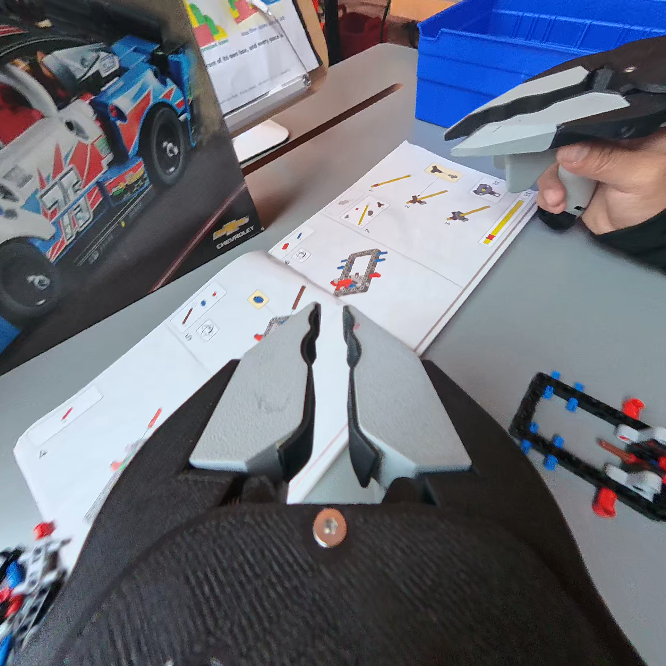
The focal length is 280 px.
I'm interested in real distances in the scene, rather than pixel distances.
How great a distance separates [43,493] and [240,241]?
267mm

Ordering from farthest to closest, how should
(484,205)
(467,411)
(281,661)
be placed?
(484,205) > (467,411) > (281,661)

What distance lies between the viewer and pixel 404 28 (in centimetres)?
216.3

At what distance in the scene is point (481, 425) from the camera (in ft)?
0.240

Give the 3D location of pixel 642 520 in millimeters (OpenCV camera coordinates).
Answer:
(189, 115, 171)

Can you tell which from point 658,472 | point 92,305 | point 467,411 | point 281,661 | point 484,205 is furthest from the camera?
point 484,205

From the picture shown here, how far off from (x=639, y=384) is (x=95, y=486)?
40.7 centimetres

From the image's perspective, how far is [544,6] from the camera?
15.68 inches

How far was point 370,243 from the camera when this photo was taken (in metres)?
0.298

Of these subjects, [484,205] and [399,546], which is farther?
[484,205]

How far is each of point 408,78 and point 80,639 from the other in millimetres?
716

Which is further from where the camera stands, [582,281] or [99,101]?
[582,281]

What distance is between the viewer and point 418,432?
0.071 metres

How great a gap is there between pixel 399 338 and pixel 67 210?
0.895ft

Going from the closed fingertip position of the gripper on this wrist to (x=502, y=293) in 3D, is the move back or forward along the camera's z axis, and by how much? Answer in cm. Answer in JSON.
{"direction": "forward", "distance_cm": 10.8}

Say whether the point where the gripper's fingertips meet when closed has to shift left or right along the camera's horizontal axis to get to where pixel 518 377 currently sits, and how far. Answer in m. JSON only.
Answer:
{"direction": "right", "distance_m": 0.146}

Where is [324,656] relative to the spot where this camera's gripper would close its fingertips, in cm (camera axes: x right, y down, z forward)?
(-0.1, 5.8, -11.5)

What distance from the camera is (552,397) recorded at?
0.692 feet

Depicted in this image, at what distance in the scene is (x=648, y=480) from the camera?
161mm

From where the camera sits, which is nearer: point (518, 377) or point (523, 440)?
point (523, 440)

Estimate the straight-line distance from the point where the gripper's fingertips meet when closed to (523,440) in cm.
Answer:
16.4

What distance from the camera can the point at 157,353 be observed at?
246 mm

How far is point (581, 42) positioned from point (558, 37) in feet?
0.105

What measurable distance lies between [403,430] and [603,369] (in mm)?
243

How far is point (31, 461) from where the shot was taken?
0.687 feet

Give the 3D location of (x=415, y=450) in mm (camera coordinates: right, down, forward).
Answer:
(20, 28, 67)

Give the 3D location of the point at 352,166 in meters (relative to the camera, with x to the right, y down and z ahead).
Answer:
(0.027, -0.225, 0.379)
